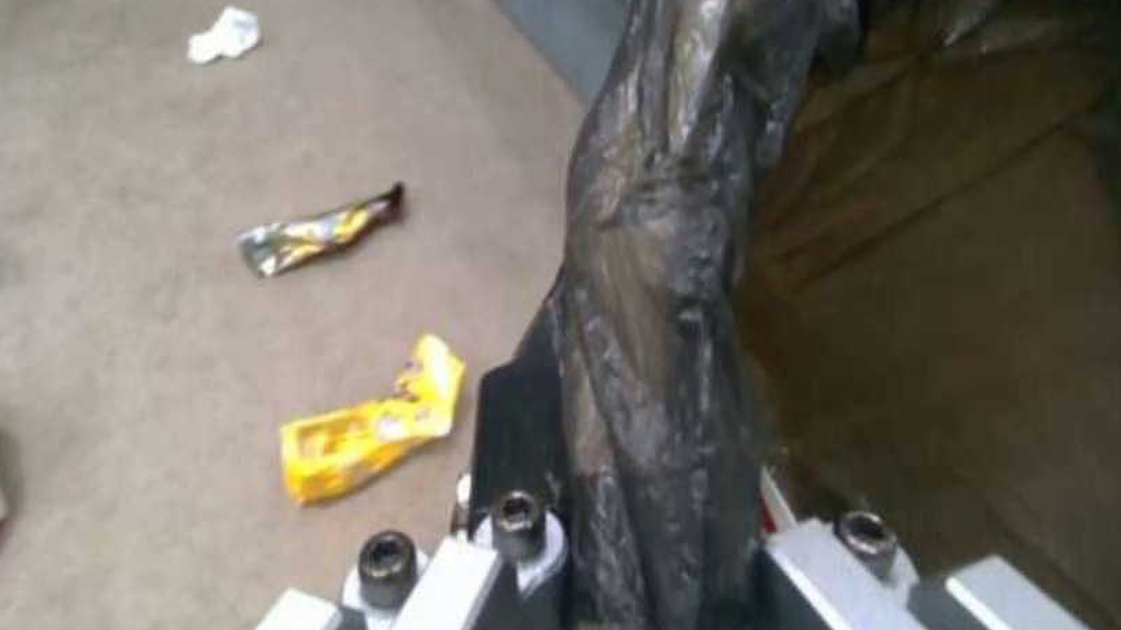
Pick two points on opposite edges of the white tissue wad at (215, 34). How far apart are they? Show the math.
True span ~ 10.6 cm
Edges: (188, 40), (259, 27)
Span in the image = sqrt((259 - 188)**2 + (40 - 27)**2) = 72 px
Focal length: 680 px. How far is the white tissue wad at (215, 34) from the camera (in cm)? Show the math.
Distance from the camera = focal length * true span / span in the image = 680 * 10.6 / 72 = 100.1 cm
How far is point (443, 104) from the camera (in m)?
0.976
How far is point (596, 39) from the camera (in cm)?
93.3
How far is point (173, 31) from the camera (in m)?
1.064
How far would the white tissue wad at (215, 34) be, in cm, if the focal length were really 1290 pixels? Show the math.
Distance from the camera = focal length * true span / span in the image = 1290 * 10.6 / 72 = 189.9 cm
